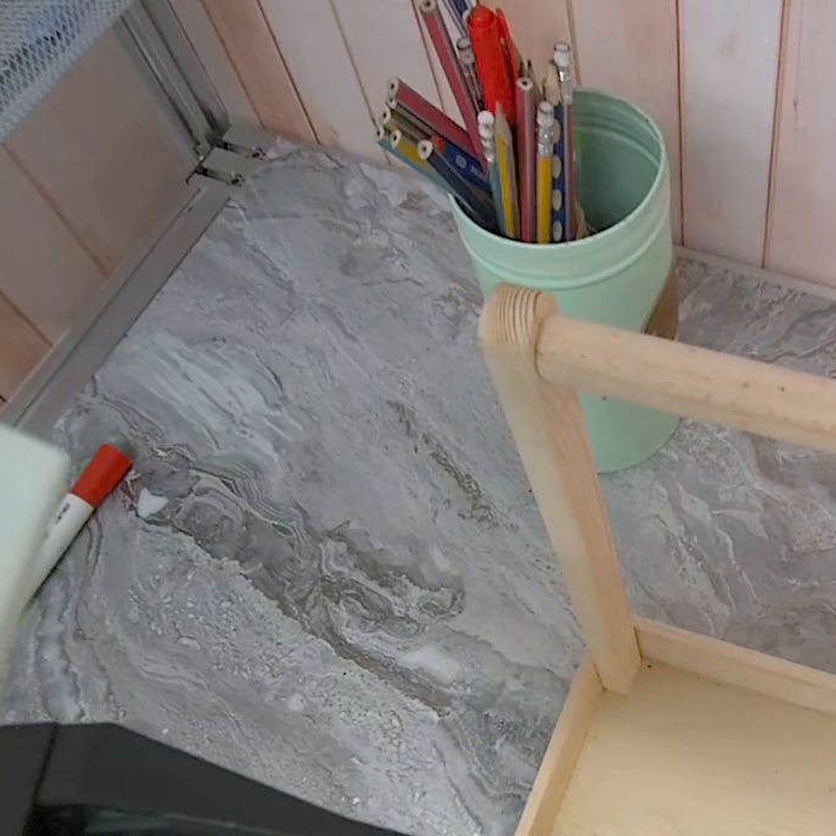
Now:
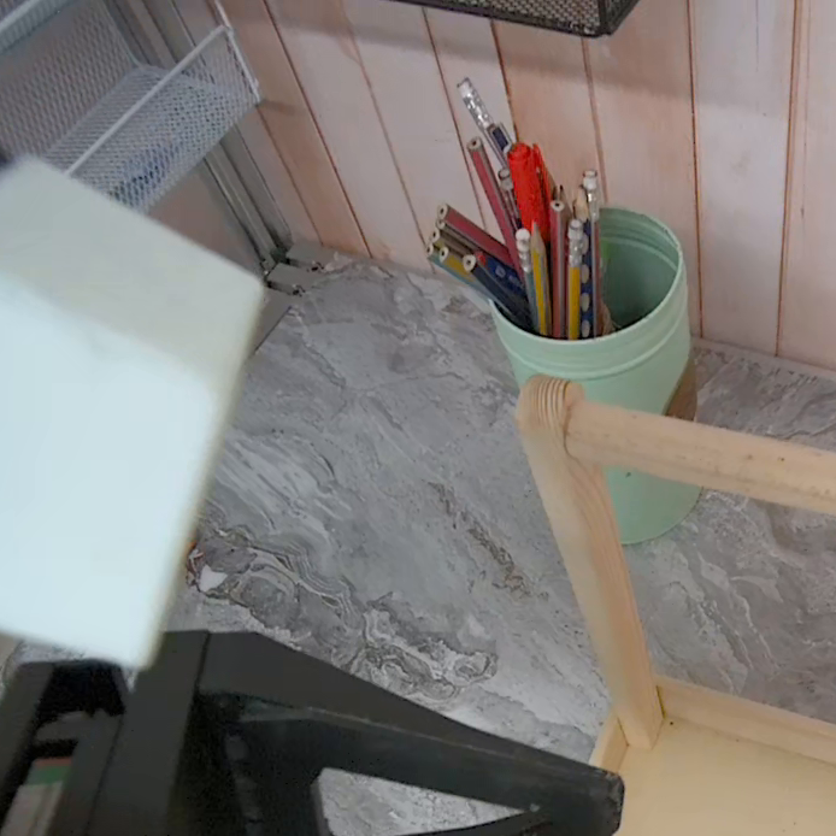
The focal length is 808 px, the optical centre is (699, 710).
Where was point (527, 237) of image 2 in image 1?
[490, 121]
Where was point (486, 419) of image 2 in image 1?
[448, 331]
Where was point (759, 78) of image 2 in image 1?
out of view
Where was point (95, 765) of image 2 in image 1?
moved
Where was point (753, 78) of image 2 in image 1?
out of view
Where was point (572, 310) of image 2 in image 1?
[543, 208]
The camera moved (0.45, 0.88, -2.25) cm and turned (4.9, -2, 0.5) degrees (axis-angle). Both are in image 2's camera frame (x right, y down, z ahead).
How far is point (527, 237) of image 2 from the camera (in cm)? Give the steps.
Same point in image 1: (490, 121)
Lens distortion: small, but non-square pixels can throw off triangulation
Depth ≈ 37.2 cm
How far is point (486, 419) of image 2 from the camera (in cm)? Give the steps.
Same point in image 1: (448, 331)
Lens distortion: small, but non-square pixels can throw off triangulation
Depth ≈ 61.6 cm
